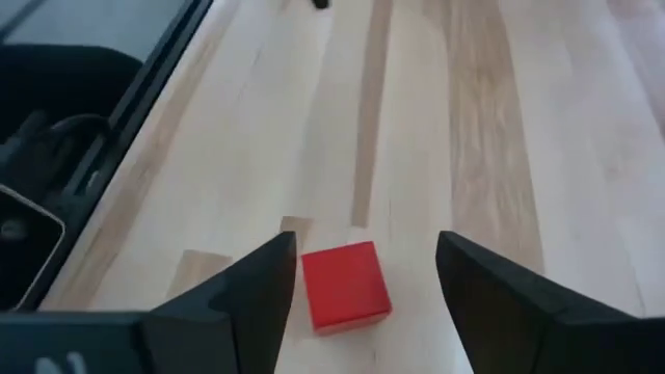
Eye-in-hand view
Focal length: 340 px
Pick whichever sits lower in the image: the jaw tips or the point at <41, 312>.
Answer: In the image, the point at <41, 312> appears lower than the jaw tips.
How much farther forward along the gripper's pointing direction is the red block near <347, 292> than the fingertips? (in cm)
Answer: That'd be 1.1 cm.
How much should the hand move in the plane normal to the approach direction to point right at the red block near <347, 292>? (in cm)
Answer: It's 0.7 cm to the left and 2.6 cm down in the gripper's frame.
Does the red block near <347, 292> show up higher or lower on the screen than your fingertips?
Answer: The red block near <347, 292> is lower in the image.
